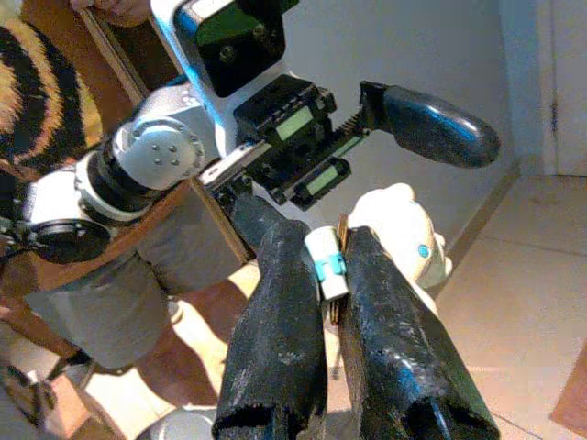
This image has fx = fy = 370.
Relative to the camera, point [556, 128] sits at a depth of 1052 millimeters.
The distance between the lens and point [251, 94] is 170 millimeters.
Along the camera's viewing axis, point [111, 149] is 243 millimeters out.
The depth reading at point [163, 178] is 255 millimeters.
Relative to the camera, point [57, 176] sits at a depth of 277 millimeters.
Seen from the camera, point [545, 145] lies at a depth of 1086 millimeters.
